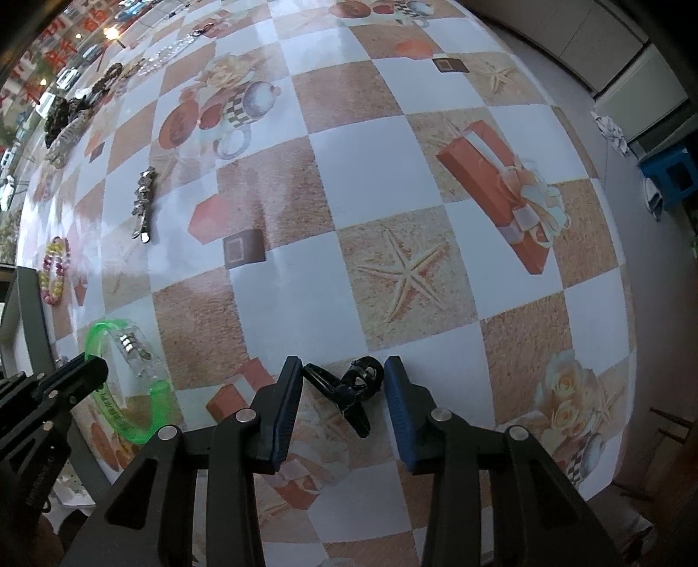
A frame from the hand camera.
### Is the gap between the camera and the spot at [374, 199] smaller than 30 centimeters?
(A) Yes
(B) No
A

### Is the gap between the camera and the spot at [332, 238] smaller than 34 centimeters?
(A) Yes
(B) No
A

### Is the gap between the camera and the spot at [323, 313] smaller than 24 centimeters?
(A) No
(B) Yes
B

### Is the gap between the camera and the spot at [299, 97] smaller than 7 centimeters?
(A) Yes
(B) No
B

